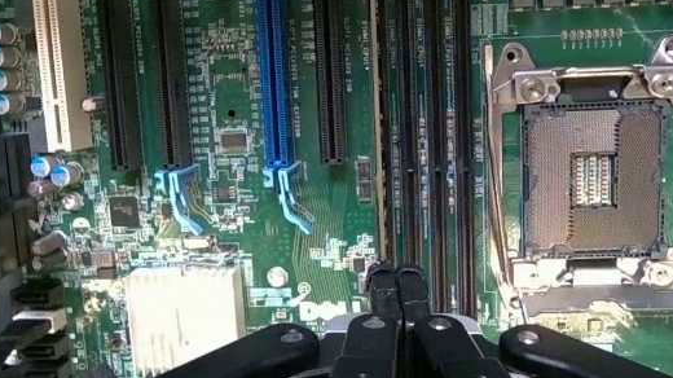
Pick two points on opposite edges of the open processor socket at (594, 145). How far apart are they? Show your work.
True span ≈ 8.2 cm
Opposite edges: (592, 67), (599, 288)
Span in the image = sqrt((599 - 592)^2 + (288 - 67)^2) = 221 px
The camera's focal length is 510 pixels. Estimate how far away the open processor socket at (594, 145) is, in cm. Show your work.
Distance = focal length * true span / span in the image = 510 * 8.2 / 221 = 18.9 cm
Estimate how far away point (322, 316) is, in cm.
20.3
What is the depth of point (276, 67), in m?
0.186
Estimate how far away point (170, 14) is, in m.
0.193
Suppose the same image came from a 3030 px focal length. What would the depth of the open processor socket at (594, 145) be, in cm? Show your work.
Distance = focal length * true span / span in the image = 3030 * 8.2 / 221 = 112.4 cm
